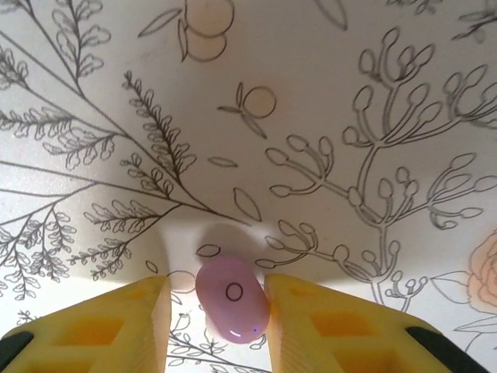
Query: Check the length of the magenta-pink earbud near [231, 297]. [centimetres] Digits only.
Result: 2.5
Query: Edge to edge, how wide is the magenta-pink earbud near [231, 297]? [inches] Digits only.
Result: 0.7
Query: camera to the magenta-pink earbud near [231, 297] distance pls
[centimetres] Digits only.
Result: 8.9
